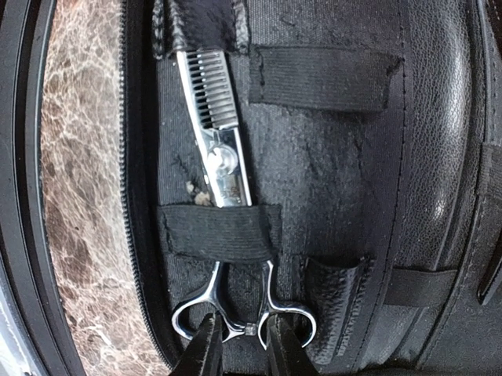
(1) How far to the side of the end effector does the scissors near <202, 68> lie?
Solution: left 0.5 inches
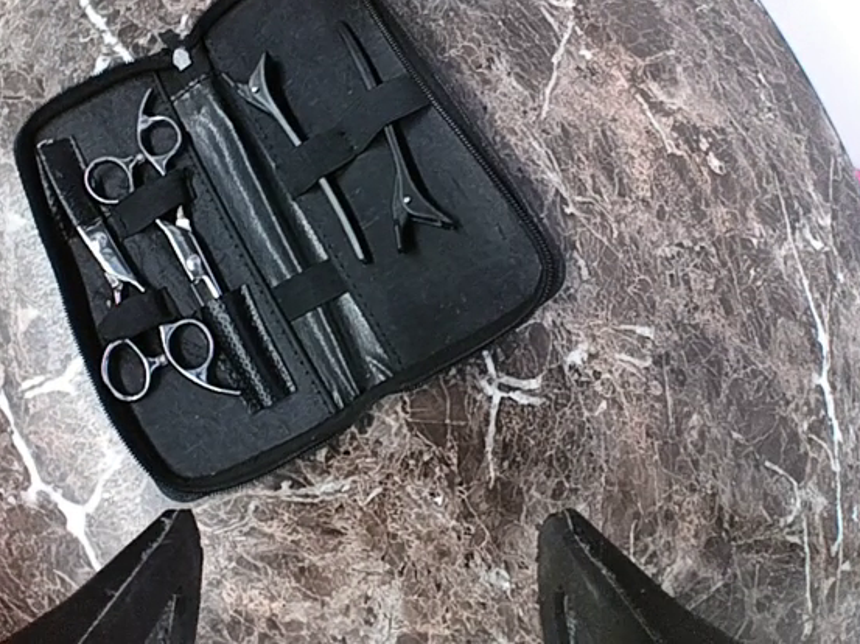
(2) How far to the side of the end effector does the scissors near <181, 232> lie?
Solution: left 3.5 inches
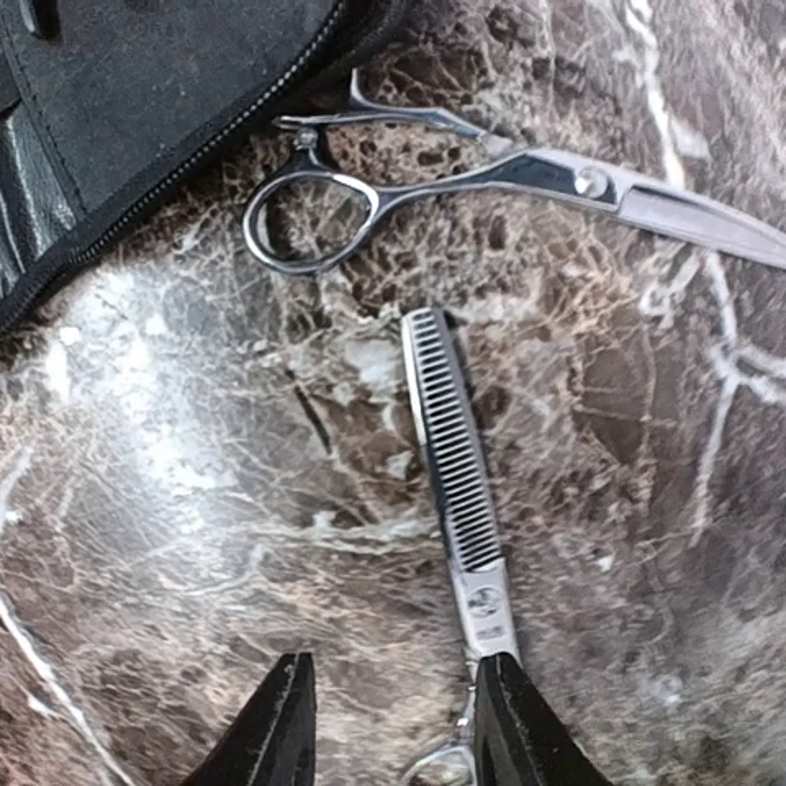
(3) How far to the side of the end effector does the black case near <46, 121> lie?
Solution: left 3.2 inches
